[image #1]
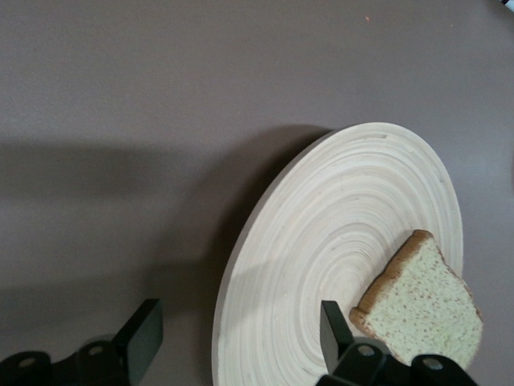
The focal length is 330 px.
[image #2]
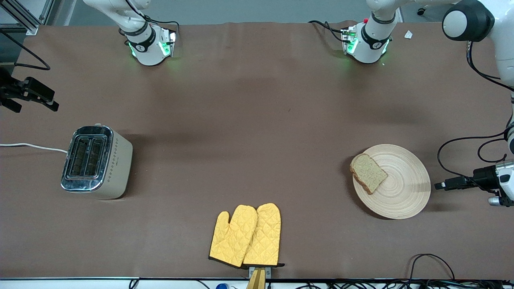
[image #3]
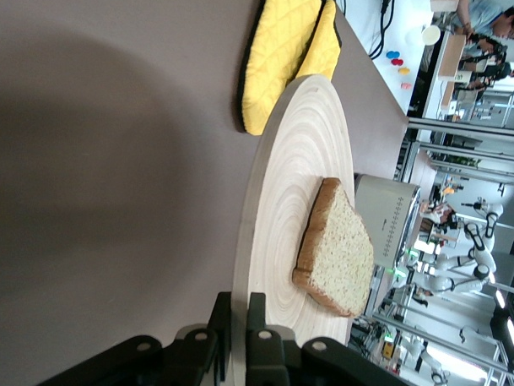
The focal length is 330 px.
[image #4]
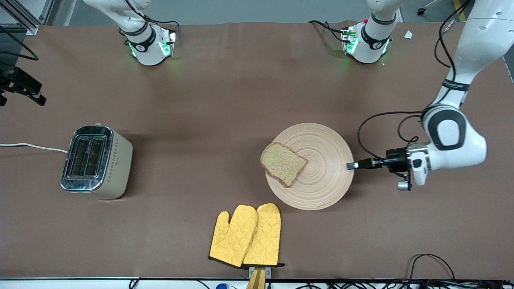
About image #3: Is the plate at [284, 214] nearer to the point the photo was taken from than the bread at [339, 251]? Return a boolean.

true

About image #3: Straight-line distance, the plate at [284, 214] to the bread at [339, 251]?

roughly 8.6 cm

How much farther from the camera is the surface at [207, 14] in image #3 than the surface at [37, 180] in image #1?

17.3 cm

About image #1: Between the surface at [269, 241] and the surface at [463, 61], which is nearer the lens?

the surface at [269, 241]

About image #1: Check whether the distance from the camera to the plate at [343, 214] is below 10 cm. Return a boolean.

false

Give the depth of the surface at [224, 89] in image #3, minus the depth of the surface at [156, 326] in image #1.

24.6 cm

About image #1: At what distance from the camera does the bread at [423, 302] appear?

roughly 31.6 cm

